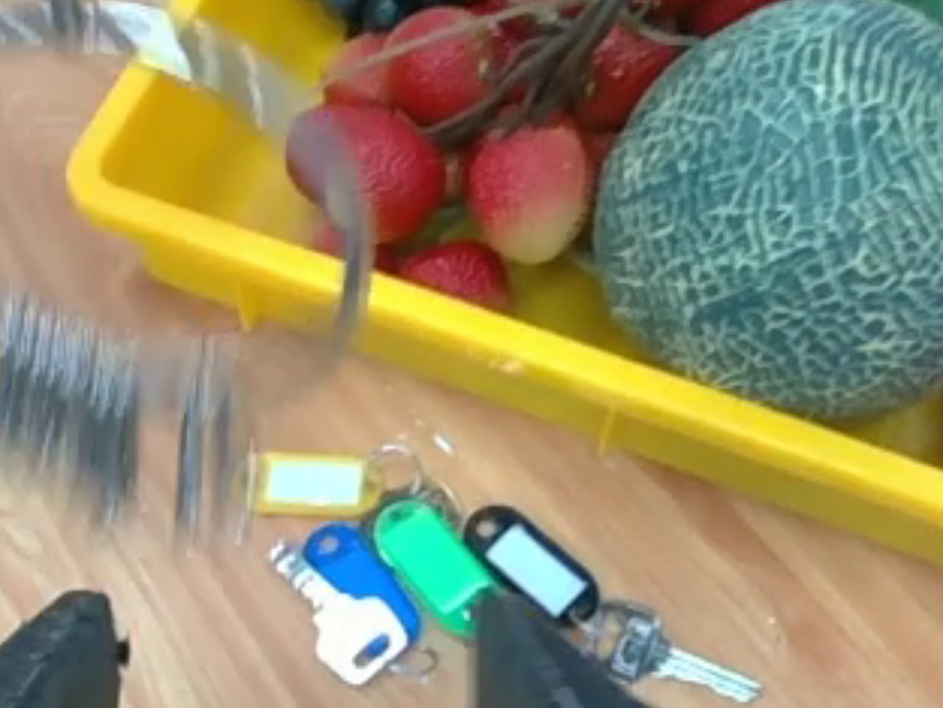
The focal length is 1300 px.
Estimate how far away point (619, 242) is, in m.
0.363
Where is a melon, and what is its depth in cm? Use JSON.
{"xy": [817, 230], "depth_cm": 32.0}
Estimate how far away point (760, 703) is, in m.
0.382
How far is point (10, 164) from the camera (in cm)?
49.0
